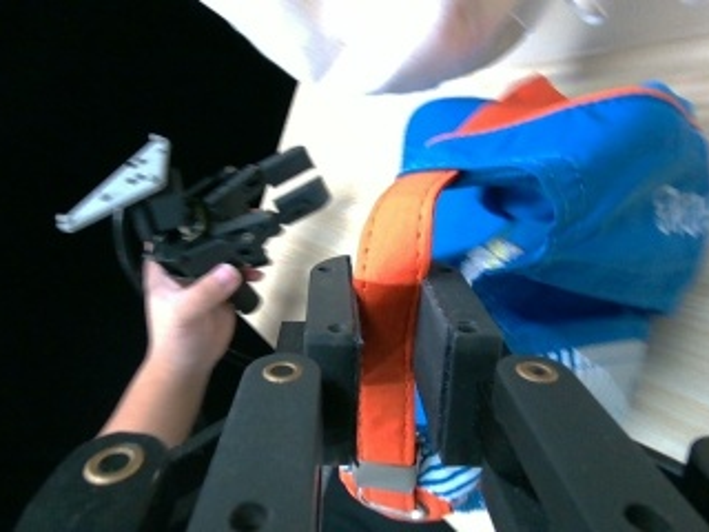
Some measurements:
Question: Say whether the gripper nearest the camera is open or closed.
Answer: Closed on something

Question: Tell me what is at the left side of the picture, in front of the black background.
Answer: It is a hand holding a black gripper device with a pale metal plate on it.

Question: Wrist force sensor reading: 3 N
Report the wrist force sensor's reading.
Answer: 3 N

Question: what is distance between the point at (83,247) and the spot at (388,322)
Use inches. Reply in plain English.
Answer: roughly 47.4 in

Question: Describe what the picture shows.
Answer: A black gripper holds an orange strap attached to a blue fabric item on a light surface, while a hand at the left holds another black gripper device.

